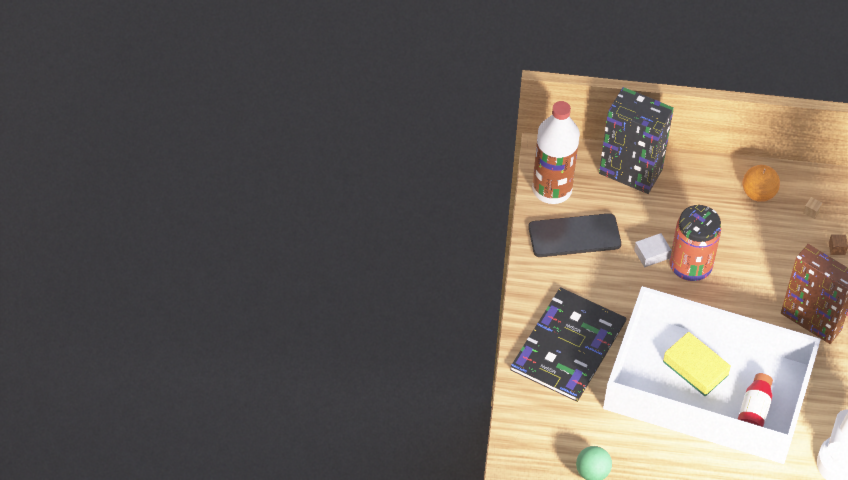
The camera is separated from the phone at pixel (574,235) by thirteen feet.
The camera is separated from the block at pixel (838,244) by thirteen feet.
The camera is separated from pixel (680,243) by twelve feet.
